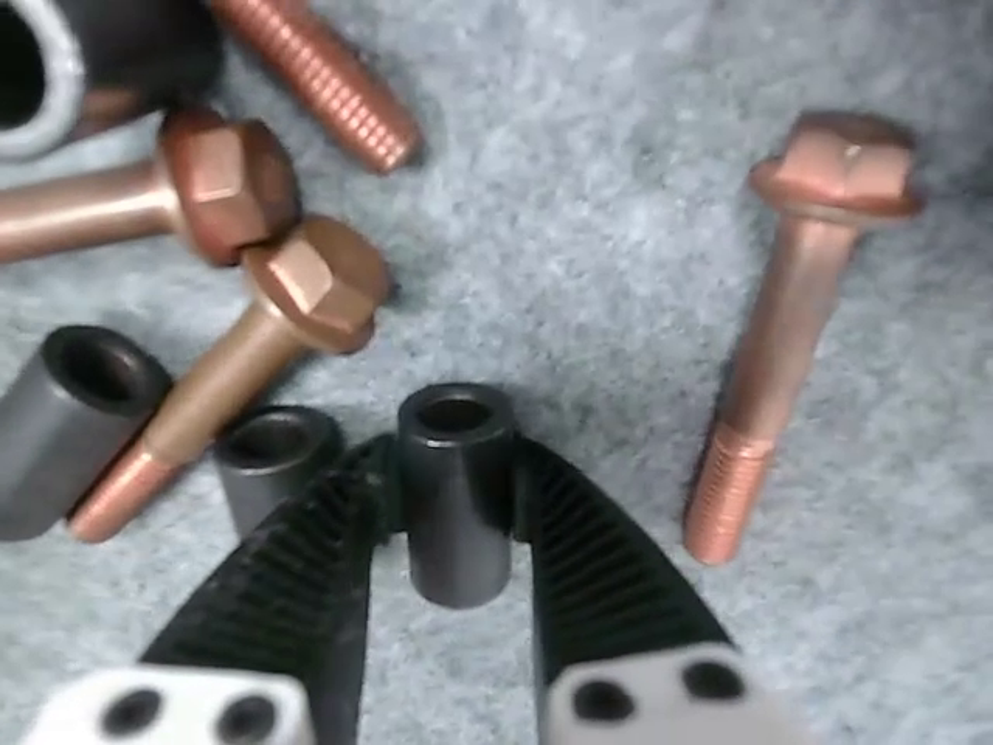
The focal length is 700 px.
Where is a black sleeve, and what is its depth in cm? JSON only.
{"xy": [458, 520], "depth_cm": 10.6}
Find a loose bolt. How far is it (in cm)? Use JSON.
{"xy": [799, 311], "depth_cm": 9.6}
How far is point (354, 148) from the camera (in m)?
0.092
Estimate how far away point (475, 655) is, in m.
0.143
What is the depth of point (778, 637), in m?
0.137
